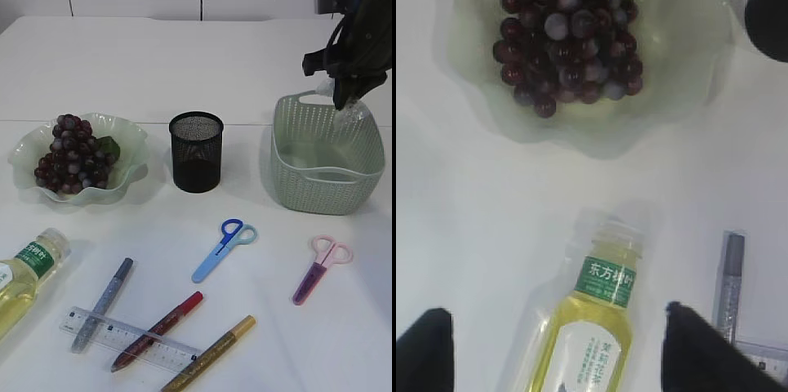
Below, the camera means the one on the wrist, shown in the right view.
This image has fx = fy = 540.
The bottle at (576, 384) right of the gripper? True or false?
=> True
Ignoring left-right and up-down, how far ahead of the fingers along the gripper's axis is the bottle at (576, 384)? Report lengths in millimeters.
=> 195 millimeters
